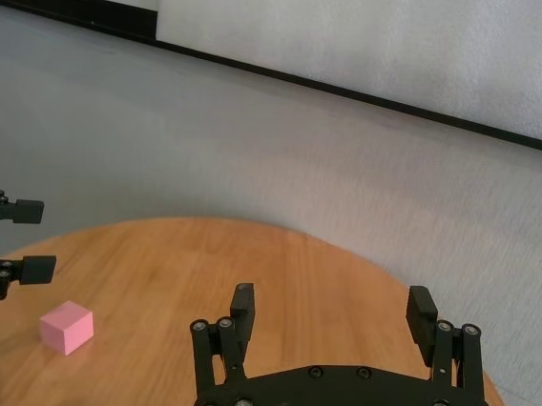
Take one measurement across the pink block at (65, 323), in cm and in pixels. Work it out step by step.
Actual size ≈ 4.2 cm
Edges: (55, 308), (80, 345)
Size in pixels = √((80 − 55)² + (345 − 308)²) = 45 px
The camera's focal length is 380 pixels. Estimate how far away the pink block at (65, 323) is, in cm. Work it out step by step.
Distance from the camera = focal length × actual size / size in pixels = 380 × 4.2 / 45 = 35.5 cm
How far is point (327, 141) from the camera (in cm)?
57.4
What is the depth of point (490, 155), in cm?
47.7
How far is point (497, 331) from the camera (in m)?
0.538
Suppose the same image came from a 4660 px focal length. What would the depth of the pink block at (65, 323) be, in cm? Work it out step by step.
Distance from the camera = focal length × actual size / size in pixels = 4660 × 4.2 / 45 = 434.9 cm
